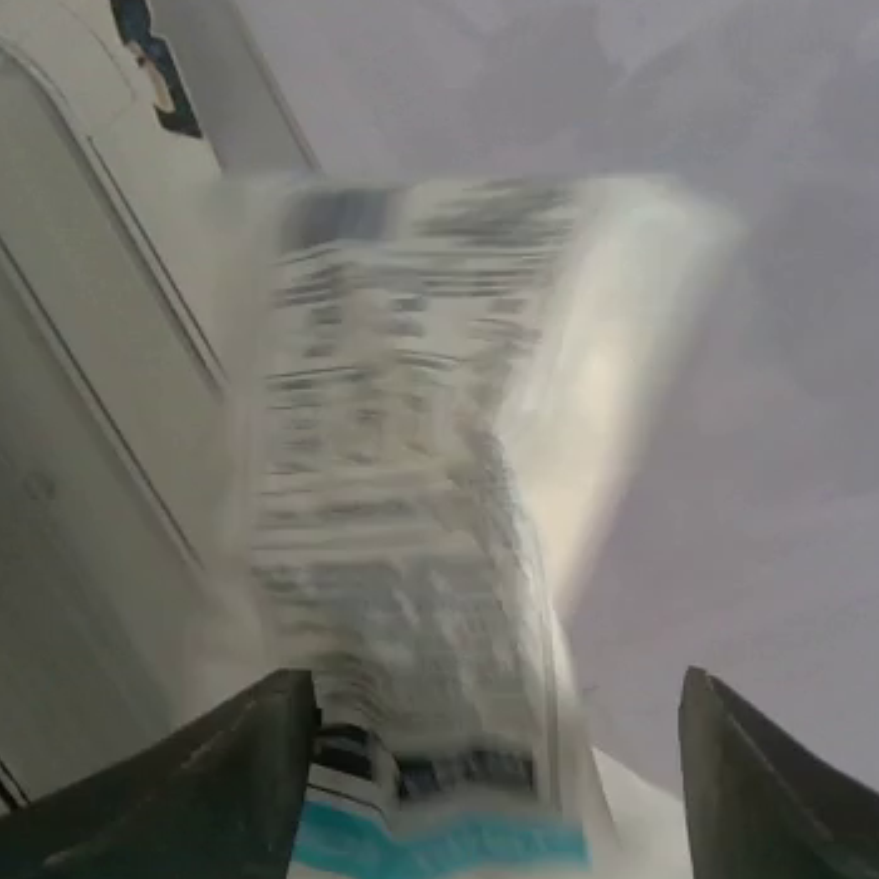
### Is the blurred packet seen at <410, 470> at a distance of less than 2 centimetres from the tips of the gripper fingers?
no

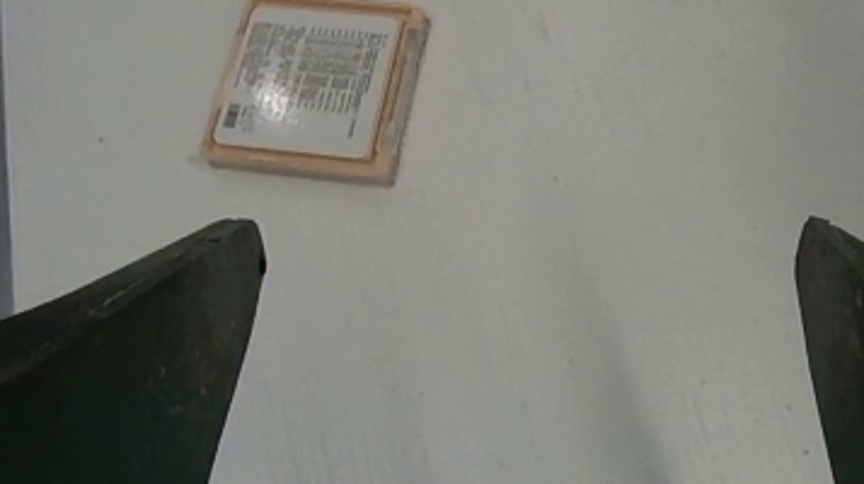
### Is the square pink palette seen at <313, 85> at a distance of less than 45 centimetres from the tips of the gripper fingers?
yes

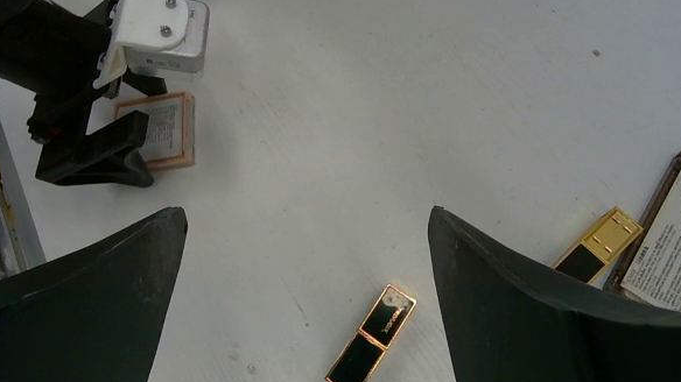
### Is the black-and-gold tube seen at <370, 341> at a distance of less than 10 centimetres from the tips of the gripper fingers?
no

